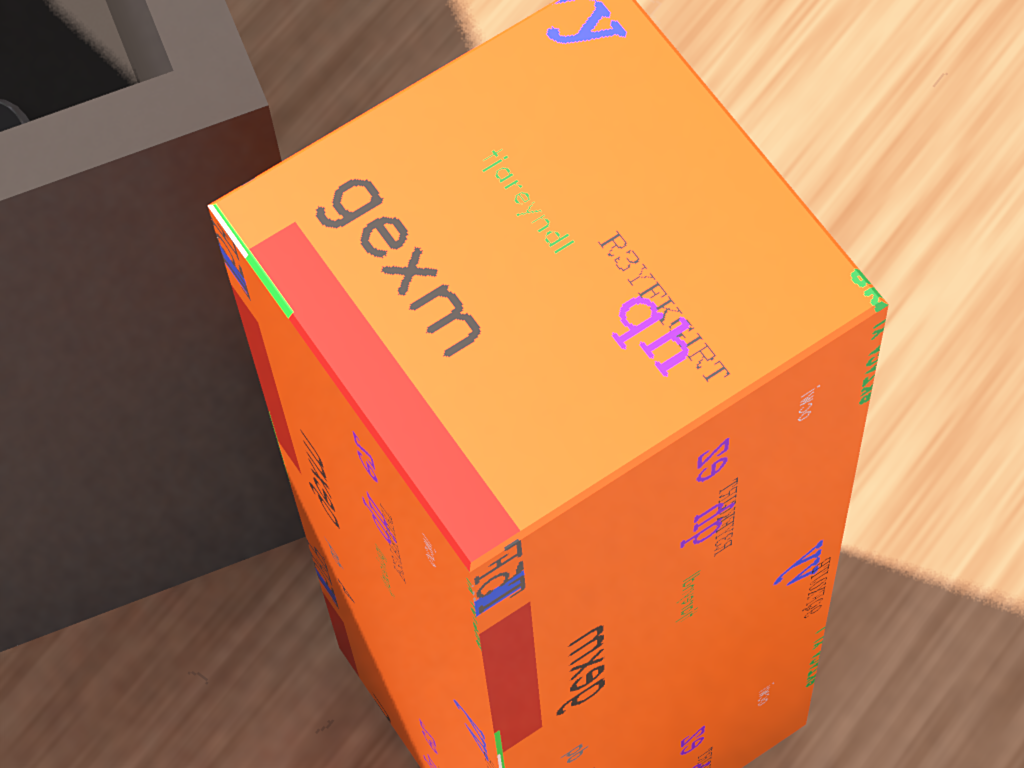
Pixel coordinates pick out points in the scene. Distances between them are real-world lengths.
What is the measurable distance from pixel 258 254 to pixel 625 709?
0.399 ft

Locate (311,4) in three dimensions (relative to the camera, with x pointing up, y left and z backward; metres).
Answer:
(0.090, 0.047, -0.627)

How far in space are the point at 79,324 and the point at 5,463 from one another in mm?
46

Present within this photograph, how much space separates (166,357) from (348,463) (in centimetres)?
8.6

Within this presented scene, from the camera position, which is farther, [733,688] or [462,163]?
[733,688]

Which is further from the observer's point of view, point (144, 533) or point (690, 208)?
point (144, 533)

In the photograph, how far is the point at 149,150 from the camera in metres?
0.416

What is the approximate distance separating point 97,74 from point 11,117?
2.5cm

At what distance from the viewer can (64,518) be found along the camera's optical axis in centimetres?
51.7

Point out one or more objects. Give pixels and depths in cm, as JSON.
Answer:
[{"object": "box", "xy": [562, 401], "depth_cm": 36.7}]

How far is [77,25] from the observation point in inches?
24.55

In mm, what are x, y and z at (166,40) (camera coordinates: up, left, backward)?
(55, 55, -423)

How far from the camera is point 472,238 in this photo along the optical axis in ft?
1.243

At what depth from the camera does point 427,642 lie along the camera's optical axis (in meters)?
0.433

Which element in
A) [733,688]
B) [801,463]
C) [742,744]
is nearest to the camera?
[801,463]

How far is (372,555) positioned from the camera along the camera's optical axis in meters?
0.434

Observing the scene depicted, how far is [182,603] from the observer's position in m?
0.564

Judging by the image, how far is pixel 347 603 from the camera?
0.501m
